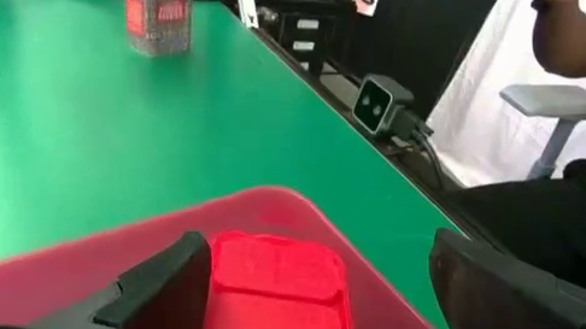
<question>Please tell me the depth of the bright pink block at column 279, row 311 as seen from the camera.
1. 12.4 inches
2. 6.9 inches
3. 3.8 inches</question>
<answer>3.</answer>
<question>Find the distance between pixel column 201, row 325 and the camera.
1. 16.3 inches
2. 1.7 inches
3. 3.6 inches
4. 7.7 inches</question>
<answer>3.</answer>
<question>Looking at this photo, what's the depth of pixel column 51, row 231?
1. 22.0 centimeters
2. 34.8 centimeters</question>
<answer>1.</answer>
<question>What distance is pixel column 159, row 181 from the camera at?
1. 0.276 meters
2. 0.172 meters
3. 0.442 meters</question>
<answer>1.</answer>
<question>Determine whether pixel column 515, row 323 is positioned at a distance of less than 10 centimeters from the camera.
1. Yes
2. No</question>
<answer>1.</answer>
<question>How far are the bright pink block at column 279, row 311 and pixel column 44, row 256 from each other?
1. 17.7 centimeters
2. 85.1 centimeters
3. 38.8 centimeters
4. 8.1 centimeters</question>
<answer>4.</answer>
